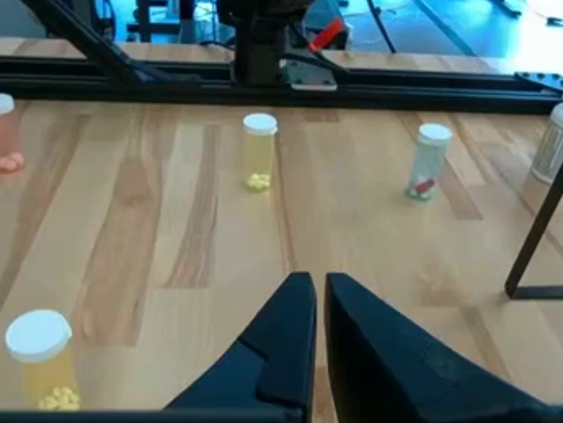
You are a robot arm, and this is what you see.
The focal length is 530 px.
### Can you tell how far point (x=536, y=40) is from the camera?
About 134.0 inches

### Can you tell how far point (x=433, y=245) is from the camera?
About 15.9 inches

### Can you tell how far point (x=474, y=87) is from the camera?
About 24.9 inches

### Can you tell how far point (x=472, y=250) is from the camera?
About 15.9 inches

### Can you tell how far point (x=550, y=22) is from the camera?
About 143.9 inches

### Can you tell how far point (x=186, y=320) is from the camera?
About 13.0 inches

